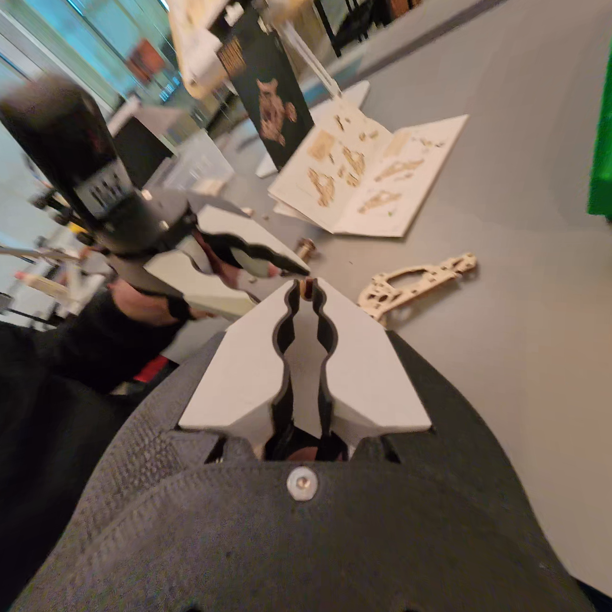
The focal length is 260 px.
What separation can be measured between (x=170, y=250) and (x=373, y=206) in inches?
8.18

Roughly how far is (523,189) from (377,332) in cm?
20.4

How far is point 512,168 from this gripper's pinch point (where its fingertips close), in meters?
0.21

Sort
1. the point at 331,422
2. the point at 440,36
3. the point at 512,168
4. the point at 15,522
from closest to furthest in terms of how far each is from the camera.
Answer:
the point at 331,422, the point at 15,522, the point at 512,168, the point at 440,36

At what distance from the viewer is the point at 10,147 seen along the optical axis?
3.50 m

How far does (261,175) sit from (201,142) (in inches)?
7.39

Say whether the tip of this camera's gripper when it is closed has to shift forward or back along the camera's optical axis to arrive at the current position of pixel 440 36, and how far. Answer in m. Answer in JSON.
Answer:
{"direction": "forward", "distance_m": 0.236}

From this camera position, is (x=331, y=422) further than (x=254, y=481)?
Yes

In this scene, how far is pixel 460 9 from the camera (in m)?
0.39

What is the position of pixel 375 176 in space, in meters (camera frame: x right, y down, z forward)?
(0.083, -0.154, 0.305)

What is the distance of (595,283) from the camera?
0.15 metres

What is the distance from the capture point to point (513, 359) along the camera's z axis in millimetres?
154

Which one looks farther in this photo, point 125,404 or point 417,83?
point 417,83

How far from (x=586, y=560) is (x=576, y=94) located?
319 millimetres

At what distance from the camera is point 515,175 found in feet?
0.69

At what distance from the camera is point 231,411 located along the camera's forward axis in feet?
0.22

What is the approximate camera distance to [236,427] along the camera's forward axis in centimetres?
6.3

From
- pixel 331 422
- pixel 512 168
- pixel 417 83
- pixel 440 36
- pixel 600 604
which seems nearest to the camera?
pixel 331 422

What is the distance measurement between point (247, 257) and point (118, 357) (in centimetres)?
19.2

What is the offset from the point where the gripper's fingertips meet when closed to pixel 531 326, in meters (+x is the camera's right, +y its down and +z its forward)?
(0.136, 0.027, 0.004)

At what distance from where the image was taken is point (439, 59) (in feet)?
1.18

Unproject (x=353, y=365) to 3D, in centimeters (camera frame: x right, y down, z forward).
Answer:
(1.5, 1.9, 8.0)

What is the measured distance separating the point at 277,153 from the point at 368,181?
0.631 feet

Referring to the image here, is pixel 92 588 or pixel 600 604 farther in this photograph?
pixel 600 604

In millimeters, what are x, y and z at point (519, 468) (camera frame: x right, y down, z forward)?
(109, 83, 131)

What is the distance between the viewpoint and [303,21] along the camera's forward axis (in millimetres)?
3101

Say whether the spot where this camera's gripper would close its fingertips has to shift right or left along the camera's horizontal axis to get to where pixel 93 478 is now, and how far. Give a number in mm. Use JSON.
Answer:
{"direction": "left", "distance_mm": 45}
